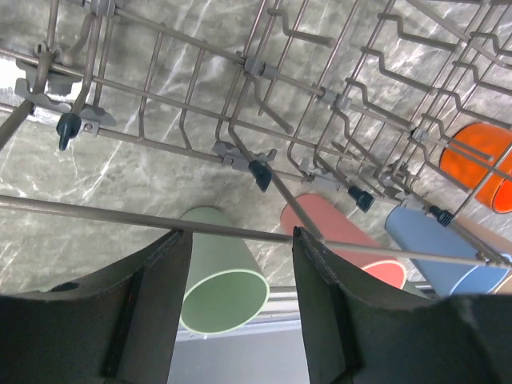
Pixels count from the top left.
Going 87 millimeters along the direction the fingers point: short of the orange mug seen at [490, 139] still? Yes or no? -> Yes
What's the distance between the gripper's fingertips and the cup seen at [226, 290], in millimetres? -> 170 millimeters
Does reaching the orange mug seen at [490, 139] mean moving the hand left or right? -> Right
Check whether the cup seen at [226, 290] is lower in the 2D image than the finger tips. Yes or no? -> Yes
